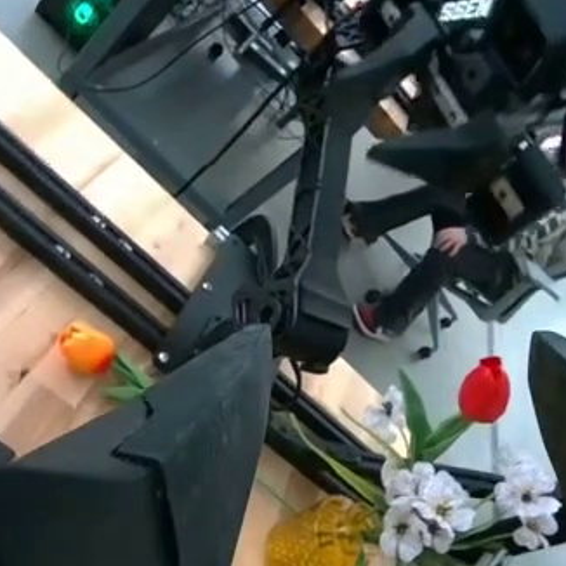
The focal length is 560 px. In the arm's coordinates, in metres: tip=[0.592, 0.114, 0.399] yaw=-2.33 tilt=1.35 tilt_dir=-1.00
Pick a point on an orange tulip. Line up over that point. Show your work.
Orange tulip: pixel (85, 344)
Where the gripper would land: left of the picture
Offset right in the picture ≈ 0.023 m
Offset up in the picture ≈ 0.236 m
Picture right, in the arm's axes = (cos(yaw), sin(yaw)) = (cos(-2.33), sin(-2.33)) = (-0.688, -0.725)
Picture up, in the arm's axes = (-sin(yaw), cos(yaw)) = (0.725, -0.688)
Move = offset right × picture right + offset up × picture up = 0.023 × (-0.688, -0.725) + 0.236 × (0.725, -0.688) = (0.155, -0.179) m
Target = tip + move = (0.592, 0.114) + (0.155, -0.179) = (0.747, -0.065) m
Distance to move = √(0.155² + (-0.179)²) = 0.237 m
Lined up before moving (within 0.02 m)? 0.237 ≥ 0.02, so no
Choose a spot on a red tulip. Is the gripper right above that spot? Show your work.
Red tulip: pixel (483, 393)
Where the gripper would land: left of the picture
Offset right in the picture ≈ 0.191 m
Offset up in the picture ≈ 0.149 m
Picture right, in the arm's axes = (cos(yaw), sin(yaw)) = (cos(-2.33), sin(-2.33)) = (-0.688, -0.725)
Picture up, in the arm's axes = (-sin(yaw), cos(yaw)) = (0.725, -0.688)
Move = offset right × picture right + offset up × picture up = 0.191 × (-0.688, -0.725) + 0.149 × (0.725, -0.688) = (-0.023, -0.241) m
Target = tip + move = (0.592, 0.114) + (-0.023, -0.241) = (0.569, -0.127) m
Distance to move = √((-0.023)² + (-0.241)²) = 0.242 m
Lined up (within 0.02 m)? 0.242 ≥ 0.02, so no
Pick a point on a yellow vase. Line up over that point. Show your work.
Yellow vase: pixel (316, 539)
Where the gripper would land: left of the picture
Offset right in the picture ≈ 0.270 m
Offset up in the picture ≈ 0.161 m
Picture right, in the arm's axes = (cos(yaw), sin(yaw)) = (cos(-2.33), sin(-2.33)) = (-0.688, -0.725)
Picture up, in the arm's axes = (-sin(yaw), cos(yaw)) = (0.725, -0.688)
Move = offset right × picture right + offset up × picture up = 0.270 × (-0.688, -0.725) + 0.161 × (0.725, -0.688) = (-0.069, -0.307) m
Target = tip + move = (0.592, 0.114) + (-0.069, -0.307) = (0.523, -0.193) m
Distance to move = √((-0.069)² + (-0.307)²) = 0.315 m
Lined up before moving (within 0.02 m)? 0.315 ≥ 0.02, so no
